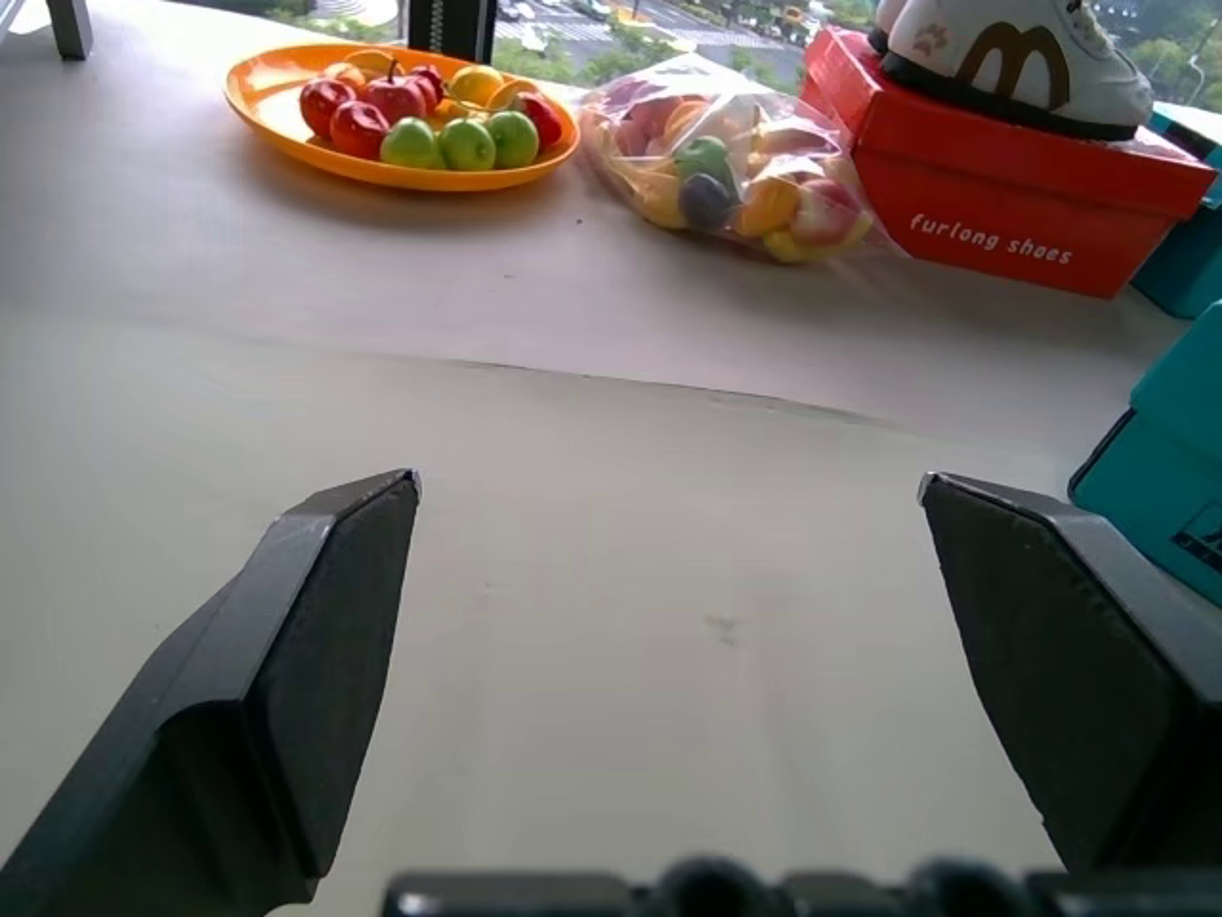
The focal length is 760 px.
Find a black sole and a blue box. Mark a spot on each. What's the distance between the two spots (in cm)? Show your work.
Black sole: at (909, 75), depth ≈ 42.3 cm
Blue box: at (1152, 476), depth ≈ 27.3 cm
Gap in the image plane ≈ 22.7 cm
Depth gap = 42.3 - 27.3 = 15.0 cm
Total distance = √(gap in the image plane² + depth gap²) = √(22.7² + 15.0²) = 27.2 cm
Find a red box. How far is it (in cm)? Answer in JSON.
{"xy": [974, 191], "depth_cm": 44.5}
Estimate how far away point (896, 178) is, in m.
0.44
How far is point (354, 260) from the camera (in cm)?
33.4
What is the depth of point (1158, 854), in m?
0.06
